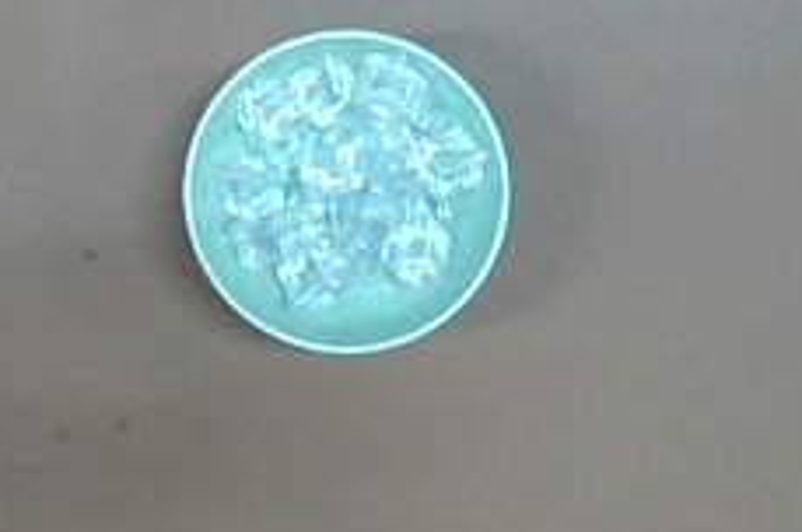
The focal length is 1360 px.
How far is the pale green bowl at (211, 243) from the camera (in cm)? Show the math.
True size ≈ 13.5 cm
Edge pixels: (231, 307), (461, 77)
Size in pixels = √((461 - 231)² + (307 - 77)²) = 325 px
Depth = focal length · true size / size in pixels = 1360 · 13.5 / 325 = 56.5 cm
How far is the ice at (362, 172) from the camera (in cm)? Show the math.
True size ≈ 11.1 cm
Edge pixels: (223, 204), (479, 146)
Size in pixels = √((479 - 223)² + (204 - 146)²) = 262 px
Depth = focal length · true size / size in pixels = 1360 · 11.1 / 262 = 57.6 cm
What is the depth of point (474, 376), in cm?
61.2
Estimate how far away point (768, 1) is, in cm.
59.4
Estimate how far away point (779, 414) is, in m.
0.61
